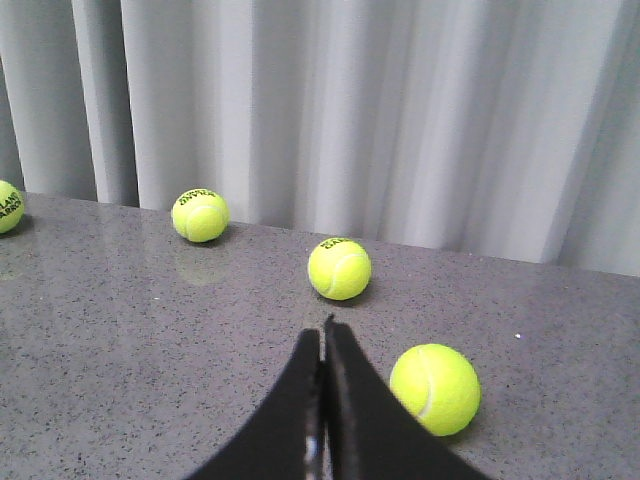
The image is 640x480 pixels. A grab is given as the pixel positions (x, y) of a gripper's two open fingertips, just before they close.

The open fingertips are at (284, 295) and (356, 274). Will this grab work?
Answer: No

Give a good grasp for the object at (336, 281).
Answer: [[306, 260], [371, 281]]

